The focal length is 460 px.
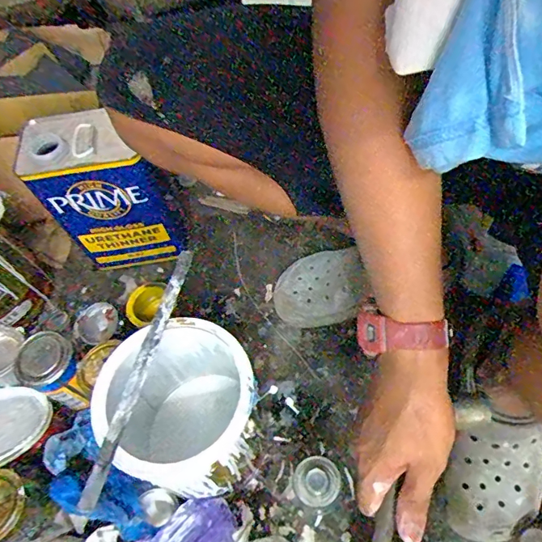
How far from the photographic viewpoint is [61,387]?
0.61 metres

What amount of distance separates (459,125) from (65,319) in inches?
26.86

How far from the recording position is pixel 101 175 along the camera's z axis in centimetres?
59.4

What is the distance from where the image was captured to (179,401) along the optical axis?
652 millimetres

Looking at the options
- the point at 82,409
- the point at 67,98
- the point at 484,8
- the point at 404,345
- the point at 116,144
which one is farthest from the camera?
the point at 67,98

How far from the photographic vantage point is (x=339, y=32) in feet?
0.94

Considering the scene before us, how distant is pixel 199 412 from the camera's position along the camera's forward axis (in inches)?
25.20

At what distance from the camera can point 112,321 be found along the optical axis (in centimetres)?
67.2

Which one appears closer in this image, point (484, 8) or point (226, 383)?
point (484, 8)

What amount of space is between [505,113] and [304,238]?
540mm

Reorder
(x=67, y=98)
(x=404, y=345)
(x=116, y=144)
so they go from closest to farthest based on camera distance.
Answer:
1. (x=404, y=345)
2. (x=116, y=144)
3. (x=67, y=98)

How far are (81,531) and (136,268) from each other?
39.5 centimetres

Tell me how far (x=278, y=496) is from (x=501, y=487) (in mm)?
272

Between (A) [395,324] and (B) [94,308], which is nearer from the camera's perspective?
(A) [395,324]

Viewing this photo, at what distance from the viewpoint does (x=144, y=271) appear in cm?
78.9

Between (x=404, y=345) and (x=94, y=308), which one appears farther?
(x=94, y=308)

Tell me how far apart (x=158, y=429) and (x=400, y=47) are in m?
0.56

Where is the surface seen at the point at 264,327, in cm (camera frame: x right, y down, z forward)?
(-0.9, 8.8, 72.1)

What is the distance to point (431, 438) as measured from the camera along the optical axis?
35.0 cm

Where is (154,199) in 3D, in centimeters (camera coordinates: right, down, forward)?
(-16.8, -10.3, 66.0)

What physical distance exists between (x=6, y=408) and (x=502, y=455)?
2.057 ft

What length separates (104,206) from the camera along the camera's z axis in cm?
64.9

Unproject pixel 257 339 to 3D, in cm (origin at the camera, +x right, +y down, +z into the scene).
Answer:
(-2.0, 10.6, 71.2)
